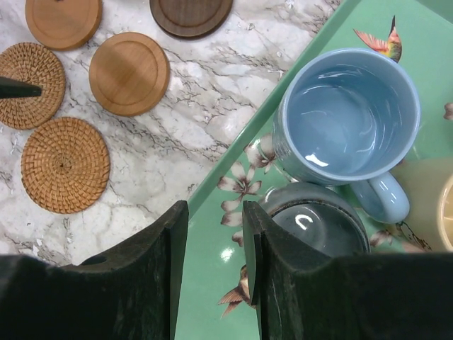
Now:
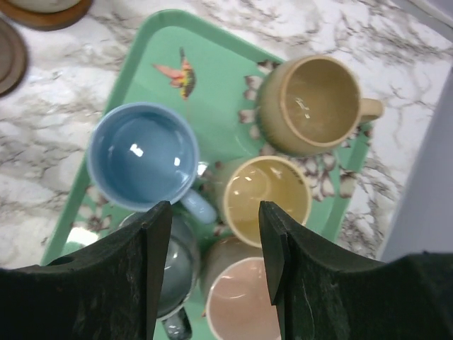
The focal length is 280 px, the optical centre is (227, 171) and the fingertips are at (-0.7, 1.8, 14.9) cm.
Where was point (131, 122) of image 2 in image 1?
[315, 86]
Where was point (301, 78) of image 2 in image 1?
out of view
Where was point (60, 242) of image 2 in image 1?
[202, 196]
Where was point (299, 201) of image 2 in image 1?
out of view
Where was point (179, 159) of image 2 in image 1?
[358, 140]
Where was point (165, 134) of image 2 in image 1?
[350, 109]
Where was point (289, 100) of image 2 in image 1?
out of view
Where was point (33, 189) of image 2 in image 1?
[197, 133]
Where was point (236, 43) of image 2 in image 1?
out of view
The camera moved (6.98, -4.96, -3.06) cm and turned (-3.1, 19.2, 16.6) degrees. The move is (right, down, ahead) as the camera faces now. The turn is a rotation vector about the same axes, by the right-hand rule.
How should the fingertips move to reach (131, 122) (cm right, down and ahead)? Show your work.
Match in image 1: (315, 86)
Lens distortion: small
With the camera's turn undone = (315, 86) rotated by (3.1, -19.2, -16.6) degrees = (191, 64)
Parallax in x = 191 − 131 = 60 px
Pixels from centre = 191 − 227 = -36 px
Depth = (focal length × move right − pixels from centre × move ahead) / parallax = (280 × 6.98 − (-36) × (-3.06)) / 60 = (1954.4 − 110.16) / 60 = 1844.24 / 60 = 30.7 cm
Right of the camera ≈ -10.7 cm
Down from the camera ≈ -5.4 cm
Offset = (right, down, depth) − fingertips = (-10.7, -5.4, 30.7) − (-0.7, 1.8, 14.9) = (-10.0, -7.2, 15.8) cm
Between the fingers? no
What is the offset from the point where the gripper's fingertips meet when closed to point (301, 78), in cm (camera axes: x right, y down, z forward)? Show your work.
Match in image 1: out of view, so can't triangulate
Estimated depth ≈ 30.5 cm
Right of the camera = (x − centre x) × depth / focal length = (301 − 227) × 30.5 / 280 = 8.1 cm
Down from the camera = (y − centre y) × depth / focal length = (78 − 171) × 30.5 / 280 = -10.1 cm
Offset = (right, down, depth) − fingertips = (8.1, -10.1, 30.5) − (-0.7, 1.8, 14.9) = (8.8, -11.9, 15.6) cm
Between the fingers? no
